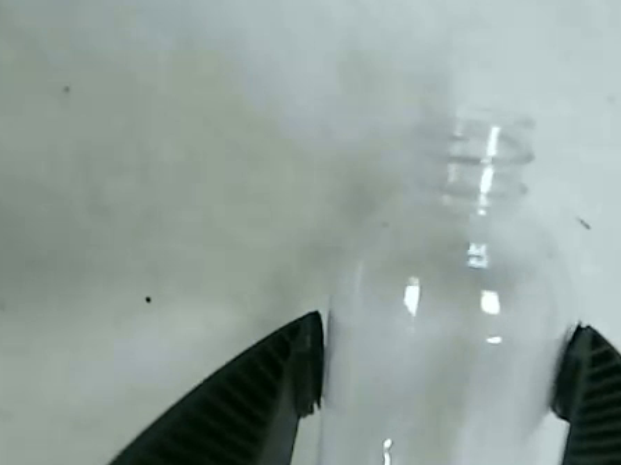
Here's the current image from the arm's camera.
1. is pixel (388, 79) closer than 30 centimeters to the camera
Yes.
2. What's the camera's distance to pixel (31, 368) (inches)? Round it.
6 inches.
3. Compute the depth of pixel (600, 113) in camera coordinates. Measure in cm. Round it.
12 centimeters.
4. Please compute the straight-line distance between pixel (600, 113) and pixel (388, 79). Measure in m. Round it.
0.04 meters.
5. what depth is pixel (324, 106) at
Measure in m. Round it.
0.12 meters.
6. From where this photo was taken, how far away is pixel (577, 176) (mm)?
126 millimeters.
